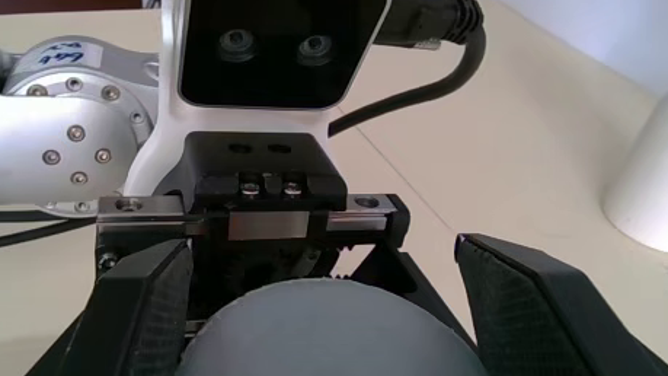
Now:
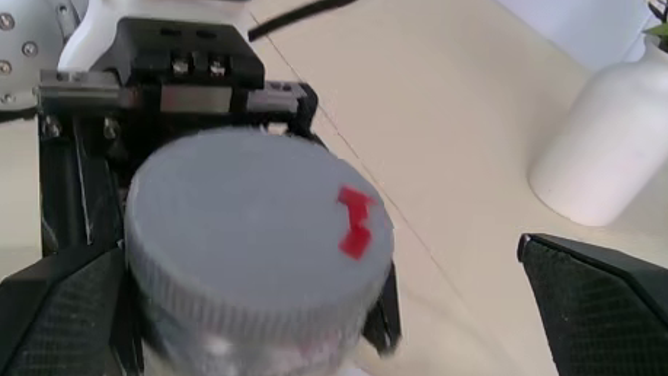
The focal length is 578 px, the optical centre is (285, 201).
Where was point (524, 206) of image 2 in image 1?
[598, 236]
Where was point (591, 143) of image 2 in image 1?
out of view
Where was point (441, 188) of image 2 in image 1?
[513, 226]
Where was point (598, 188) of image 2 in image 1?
out of view
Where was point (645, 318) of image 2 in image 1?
on the gripper
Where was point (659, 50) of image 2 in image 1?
out of view
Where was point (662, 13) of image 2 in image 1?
out of view
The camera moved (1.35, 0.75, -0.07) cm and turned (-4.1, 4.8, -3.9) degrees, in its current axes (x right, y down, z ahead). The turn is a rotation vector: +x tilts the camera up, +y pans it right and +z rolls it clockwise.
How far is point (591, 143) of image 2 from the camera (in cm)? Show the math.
Match in image 1: out of view, so can't triangulate
Depth by eye: about 44.0 cm
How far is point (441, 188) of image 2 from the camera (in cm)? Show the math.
Match in image 1: (513, 226)
Lens distortion: small
With the camera's turn undone = (513, 226) rotated by (4.1, -4.8, 3.9) degrees = (458, 198)
Shift in x = 458 - 441 = 17 px
Pixels from centre = 458 - 285 = 173 px
Depth = (focal length * move right - pixels from centre * move ahead) / shift = (578 * 1.35 - 173 * (-0.07)) / 17 = (780.3 - (-12.11)) / 17 = 792.41 / 17 = 46.6 cm
